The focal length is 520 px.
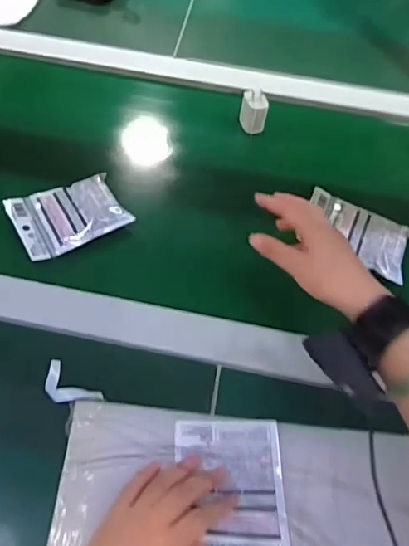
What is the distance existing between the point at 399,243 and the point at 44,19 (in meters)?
0.67

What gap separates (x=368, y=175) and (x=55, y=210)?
806 millimetres

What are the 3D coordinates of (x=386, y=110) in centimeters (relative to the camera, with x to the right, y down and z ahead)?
(26.0, -23.4, 75.2)

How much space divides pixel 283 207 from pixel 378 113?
332mm

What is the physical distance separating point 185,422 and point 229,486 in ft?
0.23

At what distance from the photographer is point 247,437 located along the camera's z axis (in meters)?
0.50

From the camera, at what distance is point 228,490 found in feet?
1.57

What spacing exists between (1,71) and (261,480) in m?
1.08

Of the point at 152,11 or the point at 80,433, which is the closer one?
the point at 80,433

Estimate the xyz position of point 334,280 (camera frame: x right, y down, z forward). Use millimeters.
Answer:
(116, 6, 474)

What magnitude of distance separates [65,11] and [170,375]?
666mm

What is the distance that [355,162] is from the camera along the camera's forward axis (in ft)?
3.96

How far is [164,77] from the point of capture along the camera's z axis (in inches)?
31.48

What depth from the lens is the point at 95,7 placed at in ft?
2.89

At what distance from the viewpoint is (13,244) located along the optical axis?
59.0 centimetres

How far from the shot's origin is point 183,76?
31.15 inches

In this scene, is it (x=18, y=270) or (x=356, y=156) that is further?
(x=356, y=156)

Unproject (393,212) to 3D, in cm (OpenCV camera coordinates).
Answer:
(41.3, -13.5, 115.8)

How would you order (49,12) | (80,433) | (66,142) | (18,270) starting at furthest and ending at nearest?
(66,142) → (49,12) → (18,270) → (80,433)

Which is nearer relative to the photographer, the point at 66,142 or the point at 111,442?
the point at 111,442

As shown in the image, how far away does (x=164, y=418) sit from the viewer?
509 mm

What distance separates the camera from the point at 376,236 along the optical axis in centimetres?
64.0

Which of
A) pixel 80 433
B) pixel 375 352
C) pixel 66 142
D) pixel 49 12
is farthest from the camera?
pixel 66 142
